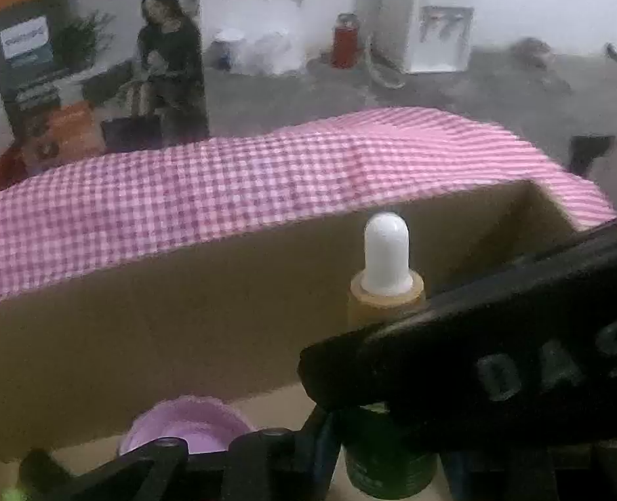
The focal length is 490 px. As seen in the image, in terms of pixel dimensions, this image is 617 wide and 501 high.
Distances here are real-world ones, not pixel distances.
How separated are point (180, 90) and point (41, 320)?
91.0cm

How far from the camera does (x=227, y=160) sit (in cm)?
36.3

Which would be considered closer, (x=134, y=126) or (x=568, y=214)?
(x=568, y=214)

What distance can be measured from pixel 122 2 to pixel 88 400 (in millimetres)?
841

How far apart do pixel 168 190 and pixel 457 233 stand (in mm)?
218

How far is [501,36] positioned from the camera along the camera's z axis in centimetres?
170.2

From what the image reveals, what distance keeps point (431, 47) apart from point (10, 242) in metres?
1.494

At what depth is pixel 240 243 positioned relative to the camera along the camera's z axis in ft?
0.601

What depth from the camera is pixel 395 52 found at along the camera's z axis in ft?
5.050

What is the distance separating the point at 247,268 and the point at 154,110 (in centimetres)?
90.9

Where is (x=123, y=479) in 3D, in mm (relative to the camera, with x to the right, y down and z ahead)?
(-37, 42, 83)

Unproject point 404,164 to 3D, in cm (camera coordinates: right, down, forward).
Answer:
(7.4, -6.8, 37.8)

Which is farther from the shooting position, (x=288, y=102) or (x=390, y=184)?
(x=288, y=102)

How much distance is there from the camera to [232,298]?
7.85 inches

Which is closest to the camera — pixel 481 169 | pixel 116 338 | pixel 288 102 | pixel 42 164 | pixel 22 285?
pixel 116 338

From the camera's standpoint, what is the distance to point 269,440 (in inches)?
4.17

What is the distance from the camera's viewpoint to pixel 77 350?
186 mm

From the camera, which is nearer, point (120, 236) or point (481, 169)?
point (120, 236)

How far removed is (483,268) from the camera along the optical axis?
0.789 ft

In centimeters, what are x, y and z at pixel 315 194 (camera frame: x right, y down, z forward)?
(0.5, -4.1, 36.0)

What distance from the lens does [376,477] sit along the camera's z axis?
0.125 metres

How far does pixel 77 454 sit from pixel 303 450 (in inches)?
7.00

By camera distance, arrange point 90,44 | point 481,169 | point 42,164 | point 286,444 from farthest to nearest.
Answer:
point 42,164
point 90,44
point 481,169
point 286,444
